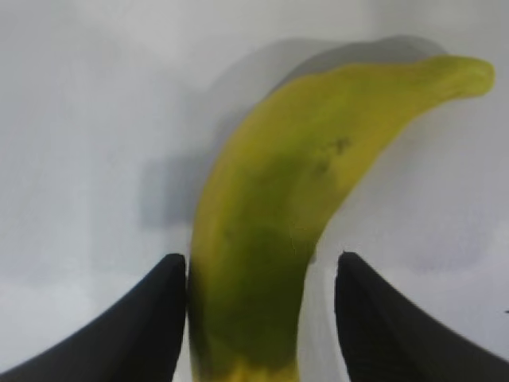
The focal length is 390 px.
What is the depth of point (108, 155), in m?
0.126
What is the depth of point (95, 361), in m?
0.066
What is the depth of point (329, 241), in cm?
13.7
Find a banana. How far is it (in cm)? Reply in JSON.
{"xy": [287, 169], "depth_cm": 9.3}
